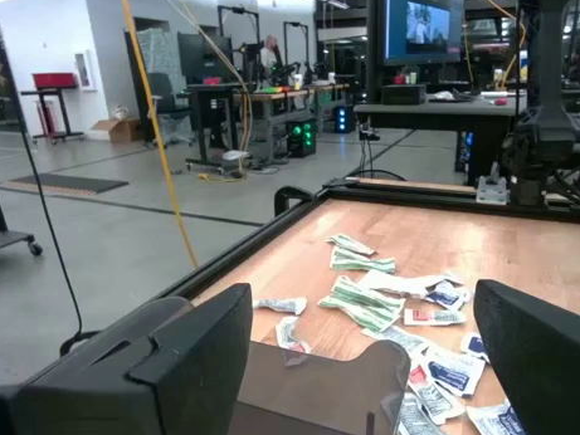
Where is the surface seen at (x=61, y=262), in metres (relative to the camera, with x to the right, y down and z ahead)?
(-1.250, 0.246, 2.328)

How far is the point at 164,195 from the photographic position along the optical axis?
362.8cm

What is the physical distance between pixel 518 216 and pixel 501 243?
132 mm

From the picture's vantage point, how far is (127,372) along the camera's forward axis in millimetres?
64

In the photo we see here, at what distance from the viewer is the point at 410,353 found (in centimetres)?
35.1

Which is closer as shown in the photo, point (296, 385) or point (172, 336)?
point (172, 336)

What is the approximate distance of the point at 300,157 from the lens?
5038 millimetres

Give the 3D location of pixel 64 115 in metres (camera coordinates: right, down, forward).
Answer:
(-2.834, -1.296, 5.389)

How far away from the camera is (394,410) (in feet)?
0.95

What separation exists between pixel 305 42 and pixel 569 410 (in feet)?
17.25

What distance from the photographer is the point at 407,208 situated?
0.73 metres

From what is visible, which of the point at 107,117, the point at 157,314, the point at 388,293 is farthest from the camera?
the point at 107,117

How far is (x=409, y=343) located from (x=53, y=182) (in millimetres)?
4557

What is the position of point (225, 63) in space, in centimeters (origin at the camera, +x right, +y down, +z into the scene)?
(-65.4, -159.5, 430.1)

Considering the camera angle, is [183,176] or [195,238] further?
[183,176]

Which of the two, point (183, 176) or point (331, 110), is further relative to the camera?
point (331, 110)

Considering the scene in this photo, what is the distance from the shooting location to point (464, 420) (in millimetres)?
278

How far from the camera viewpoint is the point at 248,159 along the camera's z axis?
4.62 meters

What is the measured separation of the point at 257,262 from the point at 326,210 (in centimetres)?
22.7

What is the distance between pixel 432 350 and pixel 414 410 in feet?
0.25

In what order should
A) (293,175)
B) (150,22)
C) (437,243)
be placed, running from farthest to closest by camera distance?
(150,22) > (293,175) > (437,243)

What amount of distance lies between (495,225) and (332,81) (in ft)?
14.87

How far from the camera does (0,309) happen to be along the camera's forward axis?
209.7 cm
